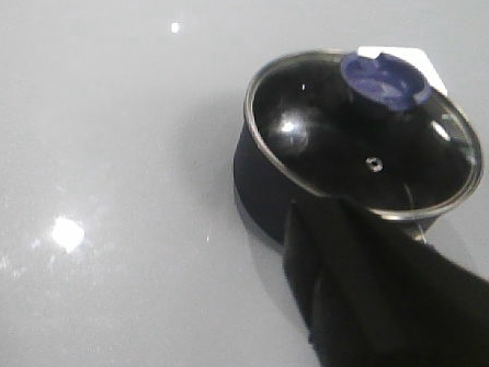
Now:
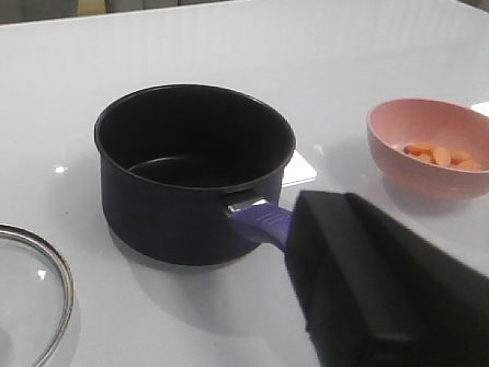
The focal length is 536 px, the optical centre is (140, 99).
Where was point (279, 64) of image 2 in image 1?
[462, 24]
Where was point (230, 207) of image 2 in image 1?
hidden
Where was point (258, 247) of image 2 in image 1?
hidden
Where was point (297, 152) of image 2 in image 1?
hidden
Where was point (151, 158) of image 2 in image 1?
hidden
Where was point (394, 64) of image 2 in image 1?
out of view
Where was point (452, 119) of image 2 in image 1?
out of view
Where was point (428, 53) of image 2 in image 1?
out of view
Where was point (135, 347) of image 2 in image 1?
[241, 329]
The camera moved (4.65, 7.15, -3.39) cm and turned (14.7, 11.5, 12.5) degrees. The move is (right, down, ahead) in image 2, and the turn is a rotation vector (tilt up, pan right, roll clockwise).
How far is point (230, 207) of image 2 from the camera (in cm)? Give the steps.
Same point in image 1: hidden, so can't triangulate
Depth ~ 39.0 cm
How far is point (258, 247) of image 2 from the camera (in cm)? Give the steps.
Same point in image 1: hidden, so can't triangulate
Depth ~ 45.8 cm
